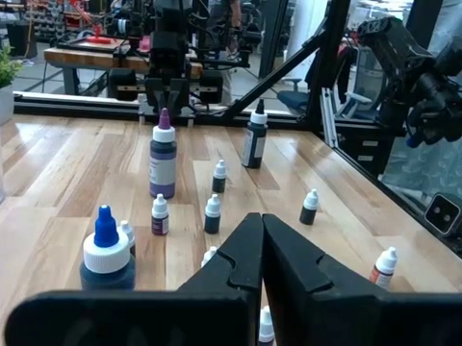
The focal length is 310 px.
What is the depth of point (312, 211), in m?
0.41
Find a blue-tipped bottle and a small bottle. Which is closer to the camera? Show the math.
Blue-tipped bottle: pixel (107, 265), depth ~ 19.0 cm
Small bottle: pixel (257, 124), depth ~ 51.7 cm
Comparison: 19.0 < 51.7
Closer to the camera: blue-tipped bottle
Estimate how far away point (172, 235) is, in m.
0.36
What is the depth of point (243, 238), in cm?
8.4
